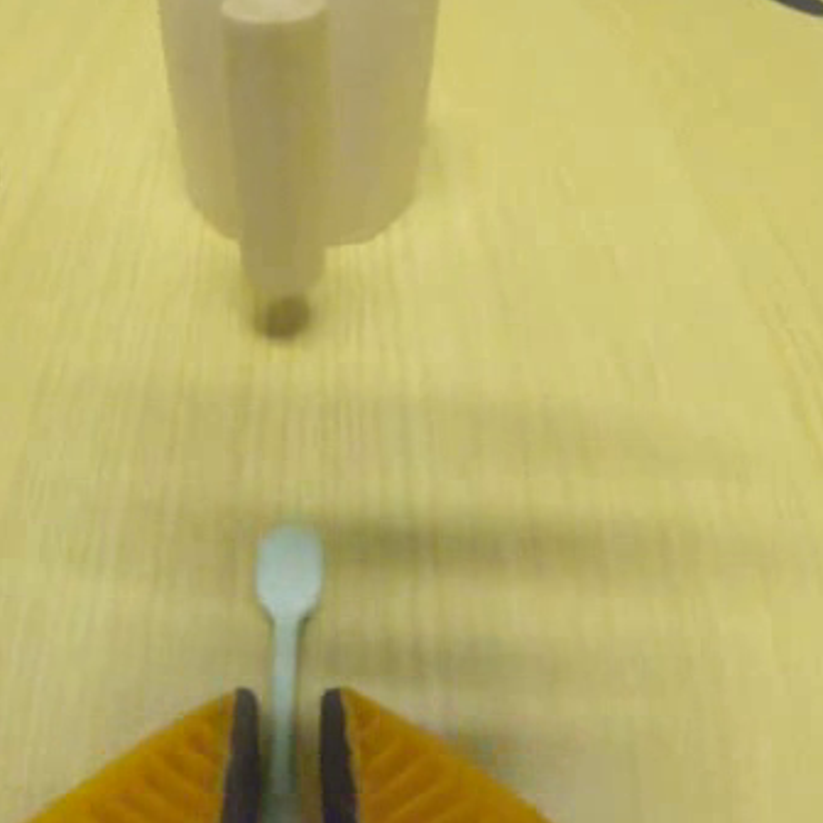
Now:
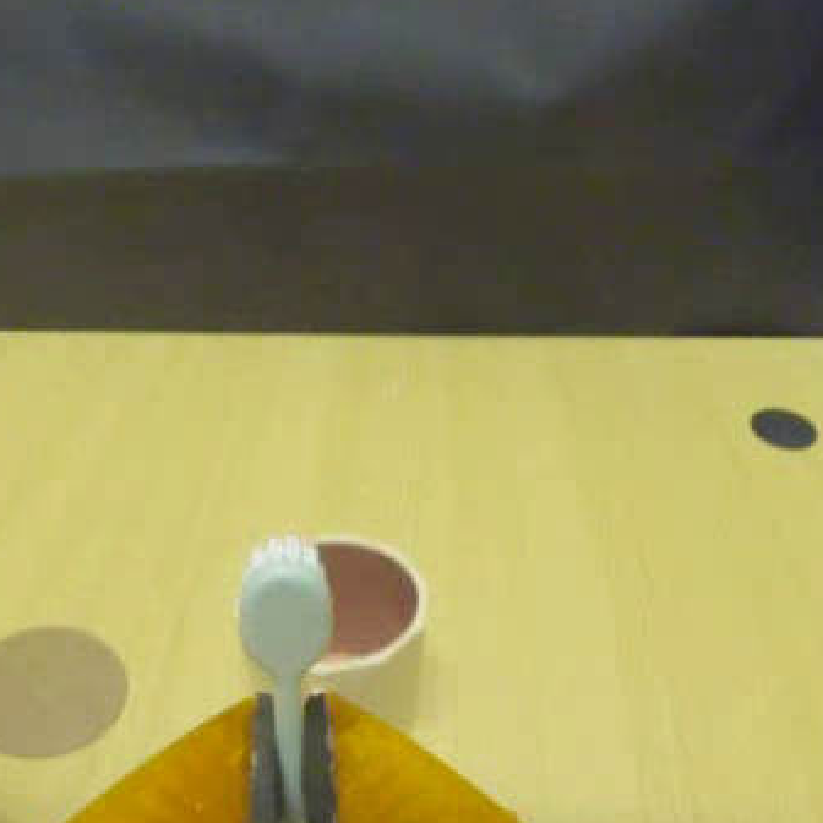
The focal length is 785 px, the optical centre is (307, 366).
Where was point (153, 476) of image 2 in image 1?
[55, 2]
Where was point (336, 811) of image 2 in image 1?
on the gripper
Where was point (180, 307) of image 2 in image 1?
out of view
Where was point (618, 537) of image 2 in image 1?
[636, 51]
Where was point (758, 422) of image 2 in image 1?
out of view
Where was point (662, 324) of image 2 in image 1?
out of view
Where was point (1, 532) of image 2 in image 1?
out of view
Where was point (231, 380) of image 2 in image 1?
out of view
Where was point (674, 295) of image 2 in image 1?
out of view
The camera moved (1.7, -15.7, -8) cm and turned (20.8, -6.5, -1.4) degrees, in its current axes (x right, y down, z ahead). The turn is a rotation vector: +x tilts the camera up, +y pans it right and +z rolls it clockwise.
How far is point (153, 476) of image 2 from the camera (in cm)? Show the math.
In image 1: (55, 2)
Lens distortion: too large to triangulate
Estimated depth ≈ 50.1 cm
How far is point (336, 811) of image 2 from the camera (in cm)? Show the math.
In image 1: it moves with the camera, so can't triangulate
Estimated depth ≈ 9.8 cm
